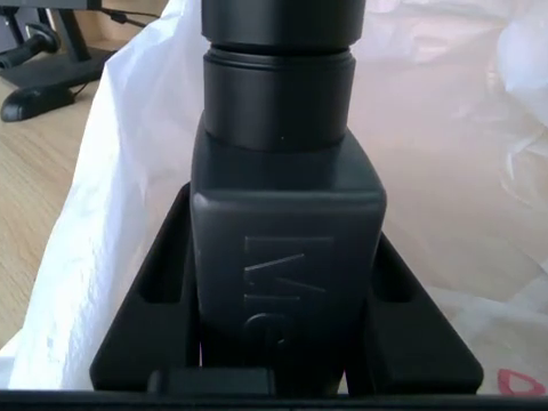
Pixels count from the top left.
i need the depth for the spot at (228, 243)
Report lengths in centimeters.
I'd estimate 6.8 cm.
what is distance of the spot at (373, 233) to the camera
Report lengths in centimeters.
Maybe 7.1 cm.
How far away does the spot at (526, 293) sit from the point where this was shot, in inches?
Around 6.4 in.
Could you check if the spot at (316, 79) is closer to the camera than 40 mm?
No
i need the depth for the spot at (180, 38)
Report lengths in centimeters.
It's 12.0 cm away.
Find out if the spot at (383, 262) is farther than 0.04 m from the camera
Yes
